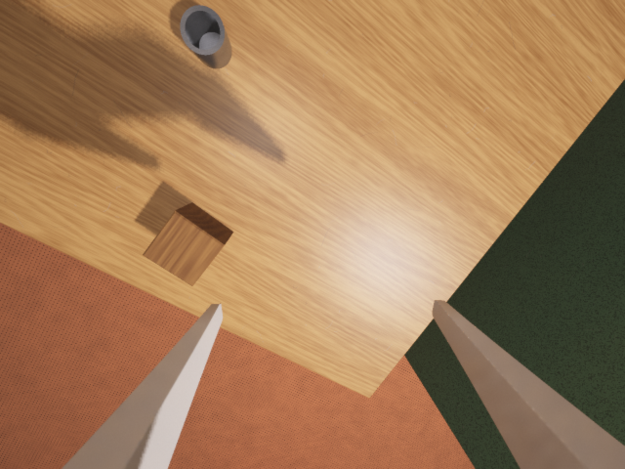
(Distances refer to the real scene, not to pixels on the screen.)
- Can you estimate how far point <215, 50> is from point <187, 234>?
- 13.7 centimetres
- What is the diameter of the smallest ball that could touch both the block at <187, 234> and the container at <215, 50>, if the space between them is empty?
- 11.5 centimetres
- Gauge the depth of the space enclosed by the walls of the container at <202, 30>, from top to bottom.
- 3.2 centimetres
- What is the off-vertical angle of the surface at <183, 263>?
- 90 deg
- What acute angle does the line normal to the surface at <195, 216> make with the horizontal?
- 0 deg
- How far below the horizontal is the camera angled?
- 74 deg
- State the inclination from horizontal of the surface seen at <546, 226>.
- 90 deg
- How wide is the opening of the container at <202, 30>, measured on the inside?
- 2.4 centimetres
